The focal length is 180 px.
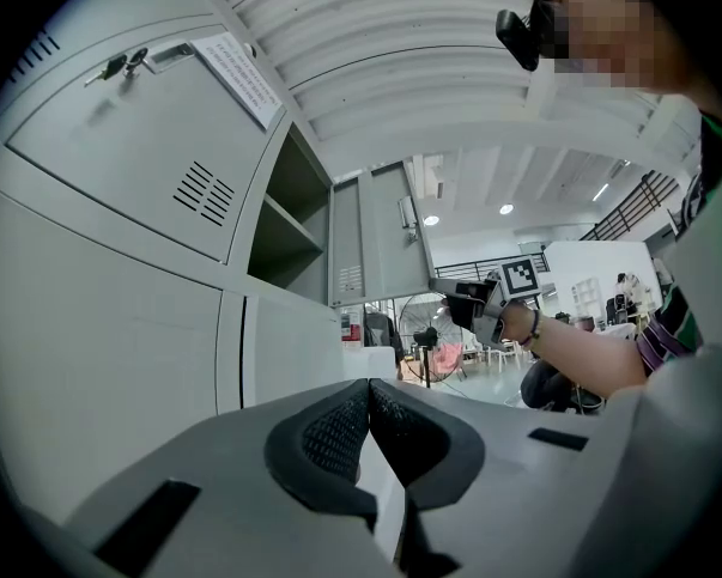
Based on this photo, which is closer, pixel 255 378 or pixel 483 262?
pixel 255 378

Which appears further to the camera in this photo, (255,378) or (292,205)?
(292,205)

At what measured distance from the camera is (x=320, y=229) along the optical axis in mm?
560

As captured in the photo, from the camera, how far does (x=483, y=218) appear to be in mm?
4777

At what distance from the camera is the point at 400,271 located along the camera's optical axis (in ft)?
1.353

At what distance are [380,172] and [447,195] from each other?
5.125m

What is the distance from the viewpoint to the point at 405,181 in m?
0.486

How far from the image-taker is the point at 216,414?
0.438 ft

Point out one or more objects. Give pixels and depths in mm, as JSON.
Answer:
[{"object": "door", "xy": [377, 247], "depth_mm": 443}]

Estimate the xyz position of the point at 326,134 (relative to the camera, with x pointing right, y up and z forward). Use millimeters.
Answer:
(-291, 1283, 1227)

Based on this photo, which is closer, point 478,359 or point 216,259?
point 216,259

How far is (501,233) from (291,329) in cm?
693.2

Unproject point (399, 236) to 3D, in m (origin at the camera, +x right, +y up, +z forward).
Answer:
(0.096, 0.133, 0.440)

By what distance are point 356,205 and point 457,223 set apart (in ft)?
19.140

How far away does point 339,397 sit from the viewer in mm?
83

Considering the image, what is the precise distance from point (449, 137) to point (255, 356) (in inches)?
65.86

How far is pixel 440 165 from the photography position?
376.8cm

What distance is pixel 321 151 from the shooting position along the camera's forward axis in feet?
4.106
